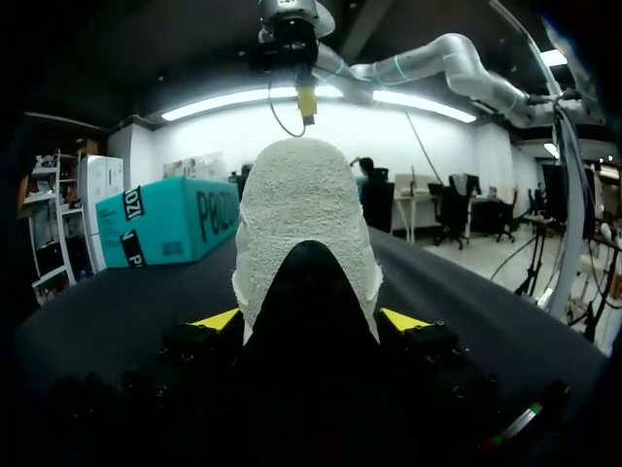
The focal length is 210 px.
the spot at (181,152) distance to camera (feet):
9
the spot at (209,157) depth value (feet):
9
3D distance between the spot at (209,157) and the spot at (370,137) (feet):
9
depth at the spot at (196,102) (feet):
7
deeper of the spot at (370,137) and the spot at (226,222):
spot at (370,137)
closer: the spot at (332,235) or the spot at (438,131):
spot at (332,235)
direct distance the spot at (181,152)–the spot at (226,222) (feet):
11
